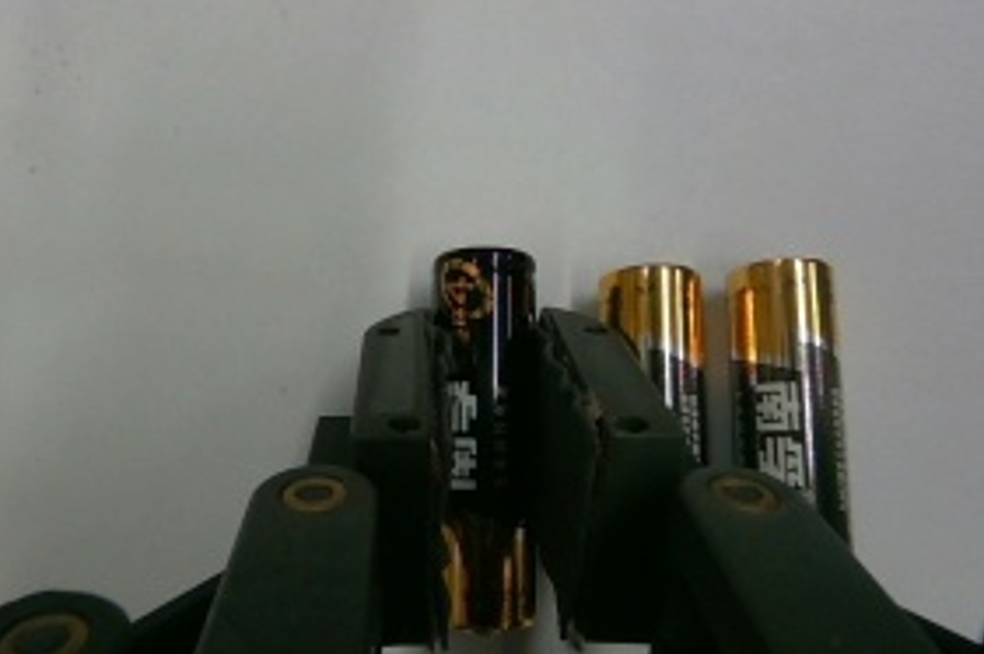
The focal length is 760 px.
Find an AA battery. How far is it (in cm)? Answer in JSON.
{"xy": [782, 295], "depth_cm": 10.4}
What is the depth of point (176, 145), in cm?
12.1
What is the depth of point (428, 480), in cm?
7.1
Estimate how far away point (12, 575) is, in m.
0.108
